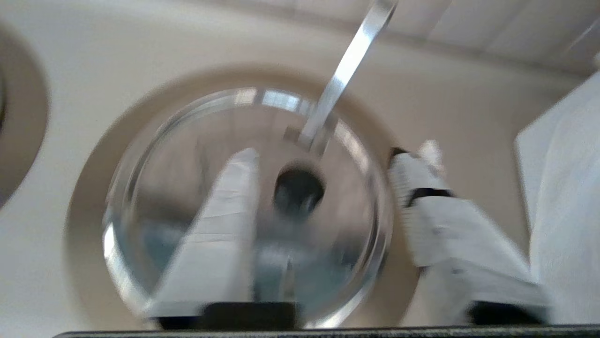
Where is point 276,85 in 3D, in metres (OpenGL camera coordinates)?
(-0.028, 0.096, -0.342)

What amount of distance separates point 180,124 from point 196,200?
87mm

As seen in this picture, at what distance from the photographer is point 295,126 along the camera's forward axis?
1.094ft

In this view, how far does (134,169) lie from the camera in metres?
0.27

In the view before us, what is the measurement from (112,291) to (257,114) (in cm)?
20.9

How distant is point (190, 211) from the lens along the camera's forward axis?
262 millimetres

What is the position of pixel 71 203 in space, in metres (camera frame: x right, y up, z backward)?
(-0.192, -0.028, -0.249)

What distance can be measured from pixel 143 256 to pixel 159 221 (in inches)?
1.18

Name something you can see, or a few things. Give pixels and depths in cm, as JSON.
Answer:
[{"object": "lid", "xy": [210, 132], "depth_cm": 30.9}]

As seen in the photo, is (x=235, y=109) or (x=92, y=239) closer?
(x=92, y=239)

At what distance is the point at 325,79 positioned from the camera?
0.37 meters

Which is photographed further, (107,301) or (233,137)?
(233,137)

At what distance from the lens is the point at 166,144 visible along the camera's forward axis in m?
0.29

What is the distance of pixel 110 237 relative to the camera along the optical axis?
0.24 m

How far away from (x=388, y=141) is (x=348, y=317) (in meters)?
0.19

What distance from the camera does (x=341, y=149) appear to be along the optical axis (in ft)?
1.08

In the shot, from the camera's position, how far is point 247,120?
32.6 centimetres
